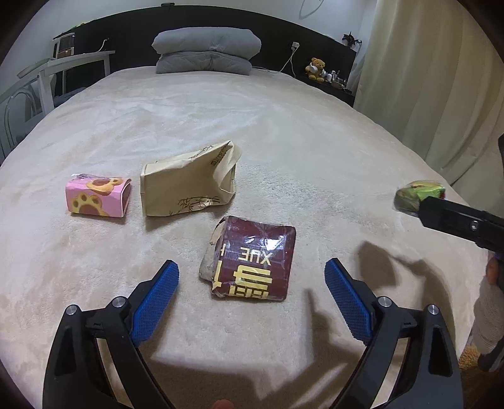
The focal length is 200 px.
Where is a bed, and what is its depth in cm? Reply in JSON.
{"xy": [283, 125], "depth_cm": 33.3}
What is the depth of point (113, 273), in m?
0.106
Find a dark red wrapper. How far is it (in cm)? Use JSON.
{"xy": [252, 264], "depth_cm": 12.2}
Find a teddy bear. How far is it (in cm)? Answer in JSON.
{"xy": [316, 67], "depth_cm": 142.9}
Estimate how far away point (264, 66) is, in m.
1.378
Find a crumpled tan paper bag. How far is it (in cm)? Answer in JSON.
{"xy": [186, 182], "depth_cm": 13.8}
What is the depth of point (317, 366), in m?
0.089
